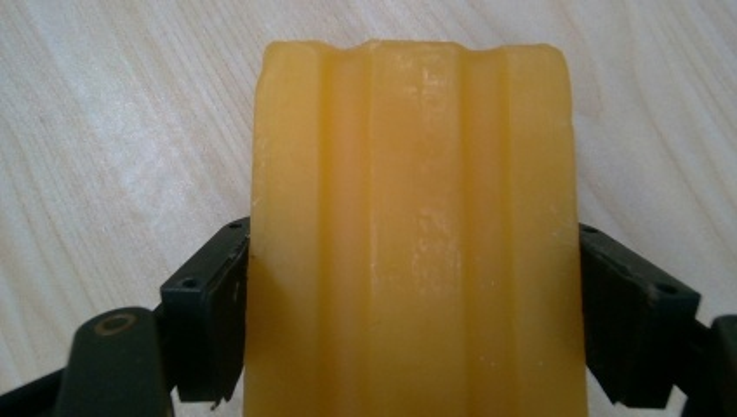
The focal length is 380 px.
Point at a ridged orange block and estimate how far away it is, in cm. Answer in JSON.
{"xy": [412, 317], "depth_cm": 7.6}
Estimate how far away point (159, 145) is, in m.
0.11
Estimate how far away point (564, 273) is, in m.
0.08
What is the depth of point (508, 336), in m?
0.08
